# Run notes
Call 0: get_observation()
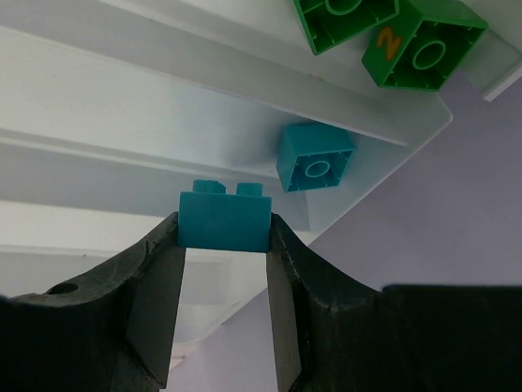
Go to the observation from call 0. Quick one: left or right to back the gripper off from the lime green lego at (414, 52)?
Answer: Left.
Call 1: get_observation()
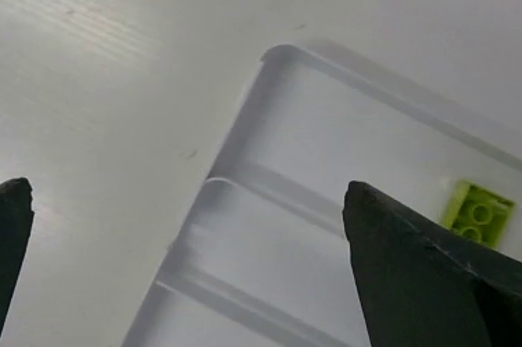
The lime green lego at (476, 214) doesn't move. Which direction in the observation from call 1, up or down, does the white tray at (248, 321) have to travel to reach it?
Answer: Up.
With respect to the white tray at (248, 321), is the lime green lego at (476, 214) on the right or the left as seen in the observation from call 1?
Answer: Right.
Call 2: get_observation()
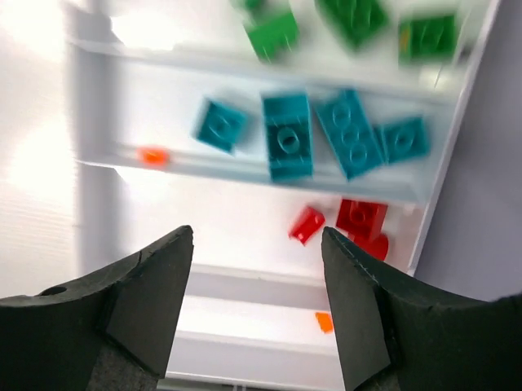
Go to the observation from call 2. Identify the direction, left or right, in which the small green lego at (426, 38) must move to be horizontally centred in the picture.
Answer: Left.
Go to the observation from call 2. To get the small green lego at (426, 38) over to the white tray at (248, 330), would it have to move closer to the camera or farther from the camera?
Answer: Farther.
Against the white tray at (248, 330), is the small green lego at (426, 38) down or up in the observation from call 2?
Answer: Up.
